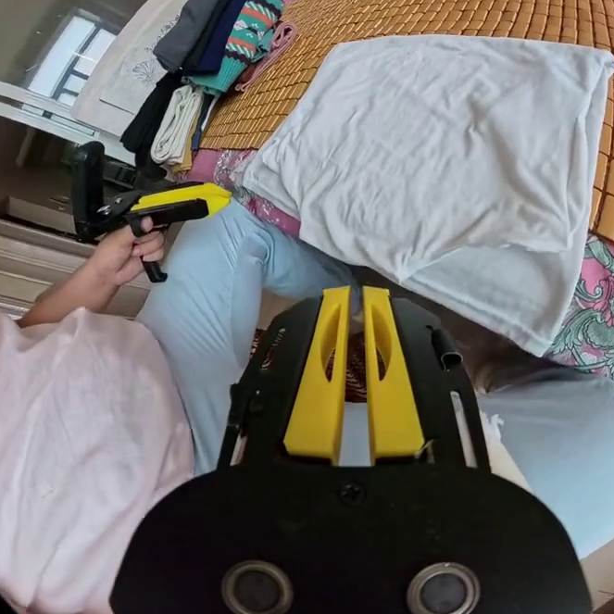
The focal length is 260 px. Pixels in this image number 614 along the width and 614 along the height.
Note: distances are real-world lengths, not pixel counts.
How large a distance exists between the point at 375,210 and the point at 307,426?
22.5 centimetres

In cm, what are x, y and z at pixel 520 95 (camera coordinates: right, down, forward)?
(18.5, -19.1, 13.1)

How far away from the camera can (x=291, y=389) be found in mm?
74

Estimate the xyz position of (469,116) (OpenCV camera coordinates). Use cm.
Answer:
(14.8, -18.1, 17.2)

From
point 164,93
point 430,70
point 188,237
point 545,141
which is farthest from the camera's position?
point 164,93

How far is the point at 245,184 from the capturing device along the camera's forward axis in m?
0.413

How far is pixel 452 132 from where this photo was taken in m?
0.184

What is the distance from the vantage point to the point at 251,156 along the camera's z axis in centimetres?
42.5

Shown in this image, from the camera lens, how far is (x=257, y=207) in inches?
16.70

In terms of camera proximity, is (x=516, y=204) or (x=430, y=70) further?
(x=430, y=70)

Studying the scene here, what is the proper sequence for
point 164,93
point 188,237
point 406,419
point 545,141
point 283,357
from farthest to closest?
1. point 164,93
2. point 188,237
3. point 545,141
4. point 283,357
5. point 406,419

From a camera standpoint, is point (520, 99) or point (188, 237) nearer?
point (520, 99)

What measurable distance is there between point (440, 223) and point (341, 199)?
0.387 feet

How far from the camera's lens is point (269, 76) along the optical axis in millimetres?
467

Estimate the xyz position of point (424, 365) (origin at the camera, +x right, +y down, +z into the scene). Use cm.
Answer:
(3.6, 1.9, 7.4)

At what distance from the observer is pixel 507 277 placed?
6.32 inches

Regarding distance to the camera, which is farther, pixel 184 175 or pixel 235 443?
pixel 184 175

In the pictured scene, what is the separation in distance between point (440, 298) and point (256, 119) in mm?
504

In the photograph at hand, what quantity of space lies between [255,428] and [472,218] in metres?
0.207

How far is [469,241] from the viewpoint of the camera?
0.170 m

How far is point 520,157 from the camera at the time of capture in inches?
5.27

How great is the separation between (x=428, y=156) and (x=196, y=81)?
2.263 ft

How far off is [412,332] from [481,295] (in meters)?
0.147
